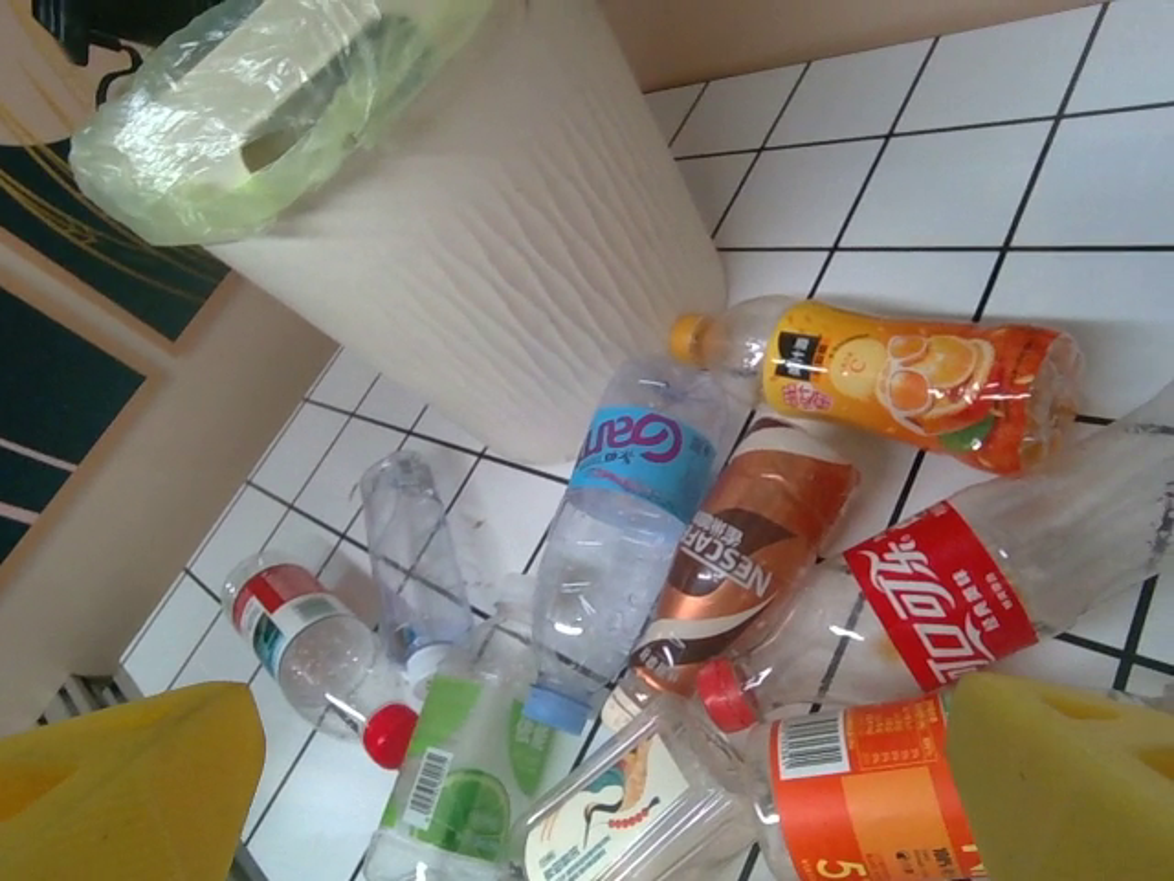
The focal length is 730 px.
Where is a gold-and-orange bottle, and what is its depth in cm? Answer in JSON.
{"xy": [973, 393], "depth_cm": 29.5}
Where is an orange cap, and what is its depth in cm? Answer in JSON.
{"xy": [686, 334], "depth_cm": 42.2}
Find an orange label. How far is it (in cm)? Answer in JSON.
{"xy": [866, 797], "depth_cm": 23.7}
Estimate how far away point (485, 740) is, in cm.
34.6
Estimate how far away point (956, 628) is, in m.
0.257
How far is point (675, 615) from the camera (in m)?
0.331
